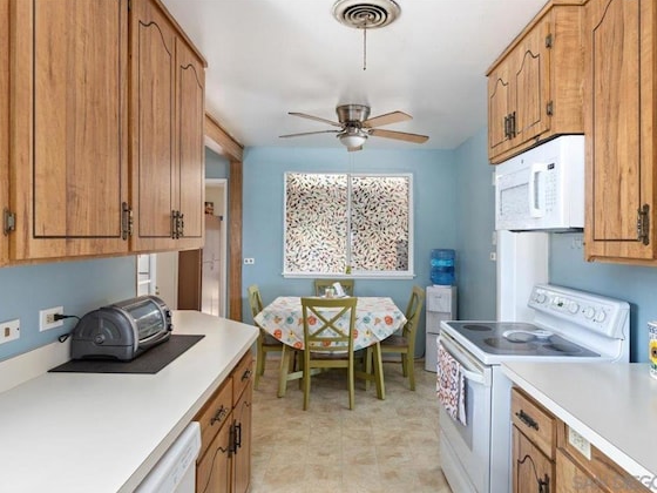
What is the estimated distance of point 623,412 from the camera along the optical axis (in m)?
1.26

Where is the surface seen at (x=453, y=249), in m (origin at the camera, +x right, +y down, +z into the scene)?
(1.49, 0.03, 5.06)

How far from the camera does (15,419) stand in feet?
3.98

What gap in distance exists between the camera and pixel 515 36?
2169 millimetres

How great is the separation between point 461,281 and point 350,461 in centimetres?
264

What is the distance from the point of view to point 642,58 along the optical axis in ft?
4.51

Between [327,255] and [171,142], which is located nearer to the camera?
[171,142]

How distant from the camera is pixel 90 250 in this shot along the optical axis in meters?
1.36

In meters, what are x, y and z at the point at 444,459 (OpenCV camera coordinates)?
(0.69, 1.27, 2.53)

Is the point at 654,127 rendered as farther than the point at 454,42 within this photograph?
No

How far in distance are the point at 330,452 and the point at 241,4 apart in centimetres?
267

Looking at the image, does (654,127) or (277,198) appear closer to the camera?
(654,127)

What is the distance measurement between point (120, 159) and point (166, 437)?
96 centimetres

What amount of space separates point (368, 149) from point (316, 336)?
2.51 metres

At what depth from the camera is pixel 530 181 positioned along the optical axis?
1919 millimetres

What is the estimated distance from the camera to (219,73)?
9.10ft

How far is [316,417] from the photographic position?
341cm

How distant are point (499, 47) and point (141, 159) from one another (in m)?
1.93

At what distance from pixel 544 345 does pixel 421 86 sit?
1.86 m

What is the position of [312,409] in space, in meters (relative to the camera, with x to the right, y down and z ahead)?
(-0.13, 1.35, 3.56)

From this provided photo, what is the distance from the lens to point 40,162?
1.12 metres

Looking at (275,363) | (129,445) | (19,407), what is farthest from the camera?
(275,363)

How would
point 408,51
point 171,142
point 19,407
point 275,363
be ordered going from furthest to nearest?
point 275,363 > point 408,51 > point 171,142 > point 19,407
